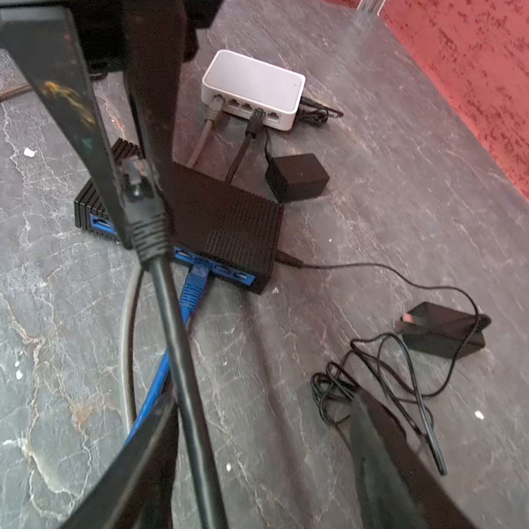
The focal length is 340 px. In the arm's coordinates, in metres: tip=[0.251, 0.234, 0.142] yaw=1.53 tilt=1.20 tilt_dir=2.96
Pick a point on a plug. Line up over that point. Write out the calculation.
Plug: pixel (141, 187)
Going straight down, the gripper lands at: (176, 474)
Gap right in the picture ≈ -0.045 m
Gap up in the picture ≈ 0.066 m
Picture right, in the arm's axes = (cos(yaw), sin(yaw)) = (cos(1.53), sin(1.53)) = (0.041, 0.999)
Picture up, in the arm's axes = (-sin(yaw), cos(yaw)) = (-0.999, 0.041)
Move = gap right × picture right + gap up × picture up = -0.045 × (0.041, 0.999) + 0.066 × (-0.999, 0.041) = (-0.068, -0.042) m
Goal = tip + move = (0.251, 0.234) + (-0.068, -0.042) = (0.183, 0.192) m
Length of the move = √((-0.068)² + (-0.042)²) = 0.080 m
Lined up before moving (within 0.02 m)? 0.080 ≥ 0.02, so no
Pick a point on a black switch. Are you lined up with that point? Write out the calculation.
Black switch: pixel (226, 221)
Going straight down, the gripper lands at: (176, 474)
Gap right in the picture ≈ 0.009 m
Gap up in the picture ≈ 0.142 m
Picture right, in the arm's axes = (cos(yaw), sin(yaw)) = (cos(1.53), sin(1.53)) = (0.041, 0.999)
Picture up, in the arm's axes = (-sin(yaw), cos(yaw)) = (-0.999, 0.041)
Move = gap right × picture right + gap up × picture up = 0.009 × (0.041, 0.999) + 0.142 × (-0.999, 0.041) = (-0.141, 0.015) m
Goal = tip + move = (0.251, 0.234) + (-0.141, 0.015) = (0.110, 0.249) m
Length of the move = √((-0.141)² + 0.015²) = 0.142 m
Lined up (within 0.02 m)? 0.142 ≥ 0.02, so no
